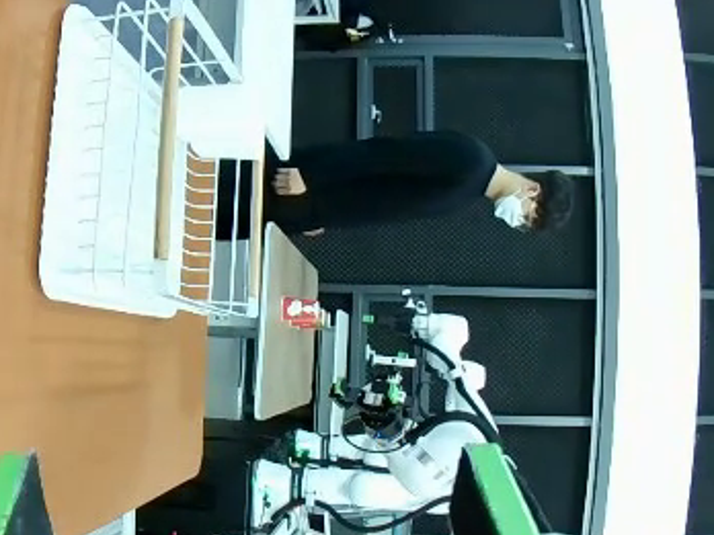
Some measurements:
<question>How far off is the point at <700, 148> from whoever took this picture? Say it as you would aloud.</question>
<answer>Four hundred ninety-nine centimetres.</answer>
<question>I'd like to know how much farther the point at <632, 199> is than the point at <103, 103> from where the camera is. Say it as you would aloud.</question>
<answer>Four hundred twenty centimetres.</answer>
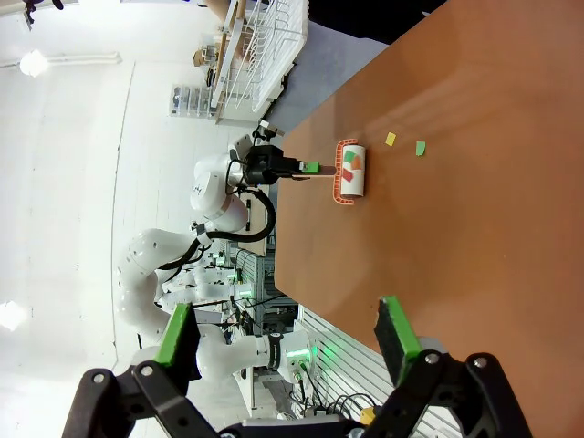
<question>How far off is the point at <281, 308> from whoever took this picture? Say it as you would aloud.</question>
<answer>Two hundred forty-one centimetres.</answer>
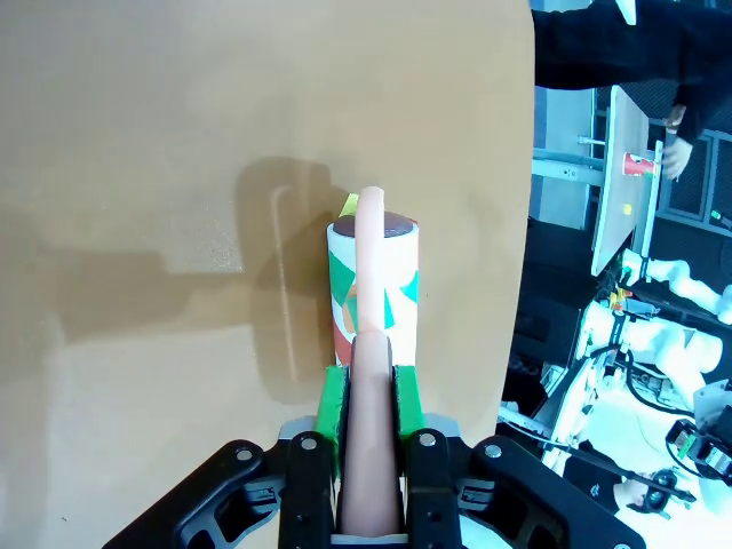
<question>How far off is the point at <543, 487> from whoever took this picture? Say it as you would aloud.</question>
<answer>Nine centimetres.</answer>
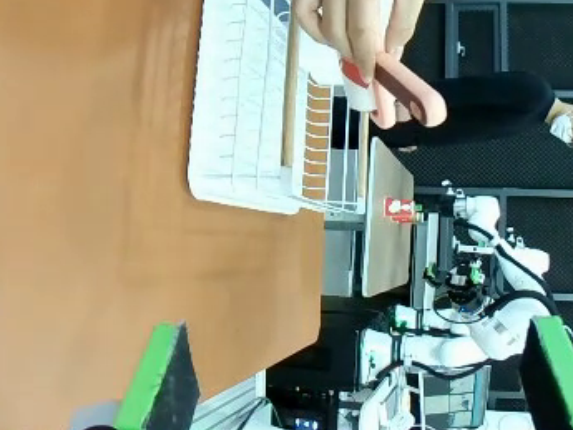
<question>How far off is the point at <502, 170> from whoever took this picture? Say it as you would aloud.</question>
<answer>Four hundred seventy-six centimetres.</answer>
